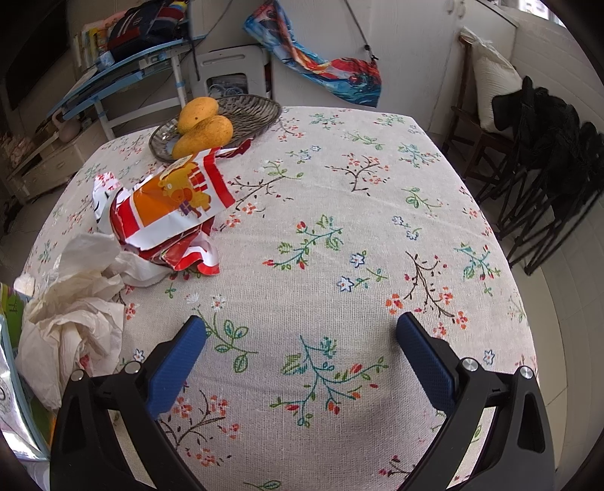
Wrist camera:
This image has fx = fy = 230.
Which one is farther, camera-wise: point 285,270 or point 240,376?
Point 285,270.
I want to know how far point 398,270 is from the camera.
129 mm.
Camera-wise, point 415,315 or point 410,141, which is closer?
Point 415,315.
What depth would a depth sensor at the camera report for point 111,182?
126 mm.
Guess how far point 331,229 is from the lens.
148 mm.
